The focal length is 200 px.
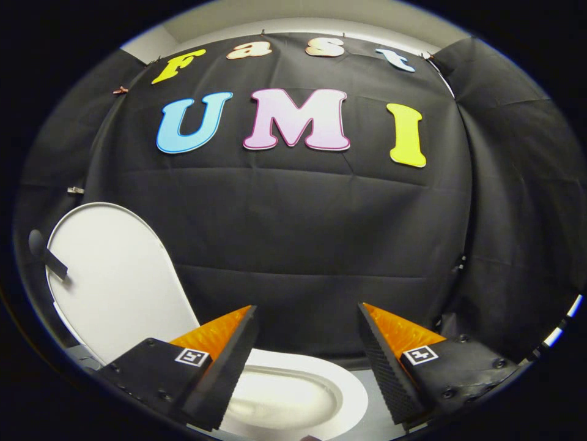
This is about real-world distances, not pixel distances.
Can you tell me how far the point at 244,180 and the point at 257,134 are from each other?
20.3 cm

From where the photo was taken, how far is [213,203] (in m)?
0.660

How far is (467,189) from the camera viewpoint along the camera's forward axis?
2.020ft

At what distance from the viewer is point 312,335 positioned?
671 millimetres

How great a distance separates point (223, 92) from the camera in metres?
0.646

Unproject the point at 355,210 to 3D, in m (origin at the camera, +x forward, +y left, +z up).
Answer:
(0.656, -0.209, 0.041)

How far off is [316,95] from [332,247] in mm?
670

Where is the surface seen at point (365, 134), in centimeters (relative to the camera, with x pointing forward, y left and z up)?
(64.2, -25.6, 36.7)

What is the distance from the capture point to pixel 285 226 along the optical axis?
660mm

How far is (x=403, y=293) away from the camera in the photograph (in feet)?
2.161

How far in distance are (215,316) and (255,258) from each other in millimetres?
331

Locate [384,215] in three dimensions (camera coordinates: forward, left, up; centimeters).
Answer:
(65.4, -31.8, 2.3)

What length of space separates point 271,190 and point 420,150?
24.00 inches

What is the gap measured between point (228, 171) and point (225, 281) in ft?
1.455

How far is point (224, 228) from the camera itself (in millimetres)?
660

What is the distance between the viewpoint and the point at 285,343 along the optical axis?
0.672 meters

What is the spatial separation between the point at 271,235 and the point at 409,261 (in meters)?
0.527

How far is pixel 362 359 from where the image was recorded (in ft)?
2.208
